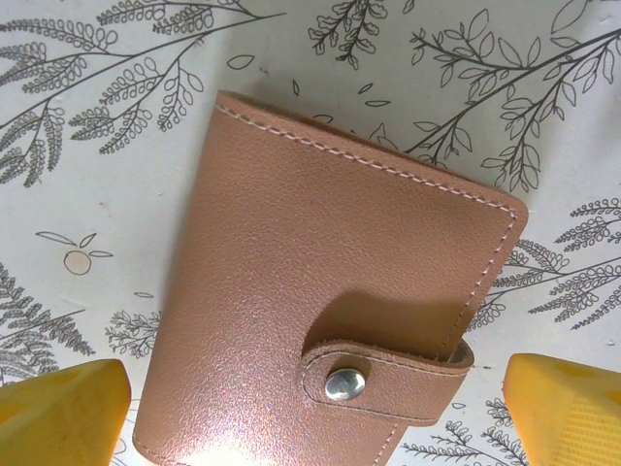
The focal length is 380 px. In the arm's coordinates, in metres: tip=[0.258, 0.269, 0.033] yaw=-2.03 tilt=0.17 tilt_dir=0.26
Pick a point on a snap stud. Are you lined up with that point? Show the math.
Snap stud: pixel (345, 384)
Where the gripper would land: (318, 377)
Gap right in the picture ≈ 0.007 m
Gap up in the picture ≈ -0.002 m
Picture right, in the arm's axes = (cos(yaw), sin(yaw)) = (cos(-2.03), sin(-2.03)) = (-0.443, -0.896)
Picture up, in the arm's axes = (-sin(yaw), cos(yaw)) = (0.896, -0.443)
Move = gap right × picture right + gap up × picture up = 0.007 × (-0.443, -0.896) + (-0.002) × (0.896, -0.443) = (-0.005, -0.005) m
Target = tip + move = (0.258, 0.269) + (-0.005, -0.005) = (0.253, 0.264) m
Distance to move = √((-0.005)² + (-0.005)²) = 0.007 m
Lined up (within 0.02 m)? 0.007 < 0.02, so yes
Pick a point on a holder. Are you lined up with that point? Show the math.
Holder: pixel (330, 291)
Where the gripper would land: (318, 377)
Gap right in the picture ≈ 0.003 m
Gap up in the picture ≈ 0.021 m
Picture right, in the arm's axes = (cos(yaw), sin(yaw)) = (cos(-2.03), sin(-2.03)) = (-0.443, -0.896)
Picture up, in the arm's axes = (-sin(yaw), cos(yaw)) = (0.896, -0.443)
Move = gap right × picture right + gap up × picture up = 0.003 × (-0.443, -0.896) + 0.021 × (0.896, -0.443) = (0.017, -0.012) m
Target = tip + move = (0.258, 0.269) + (0.017, -0.012) = (0.275, 0.257) m
Distance to move = √(0.017² + (-0.012)²) = 0.021 m
Lined up (within 0.02 m)? 0.021 ≥ 0.02, so no
